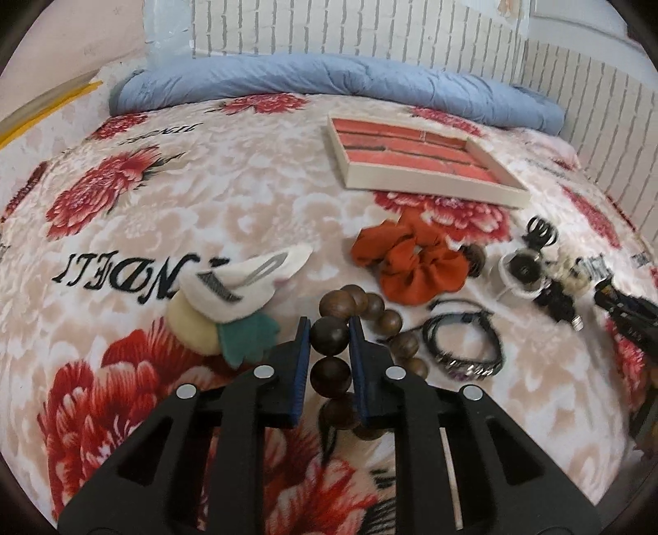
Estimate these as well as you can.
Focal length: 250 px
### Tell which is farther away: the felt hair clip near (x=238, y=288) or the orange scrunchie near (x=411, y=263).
The orange scrunchie.

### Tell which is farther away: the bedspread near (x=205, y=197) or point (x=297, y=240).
The bedspread near (x=205, y=197).

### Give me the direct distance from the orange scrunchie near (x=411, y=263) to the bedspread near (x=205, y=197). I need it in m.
About 0.236 m.

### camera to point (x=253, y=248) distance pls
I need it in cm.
About 22.1 cm.

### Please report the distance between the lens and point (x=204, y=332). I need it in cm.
About 13.1 cm.

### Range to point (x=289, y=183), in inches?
About 11.8 in.

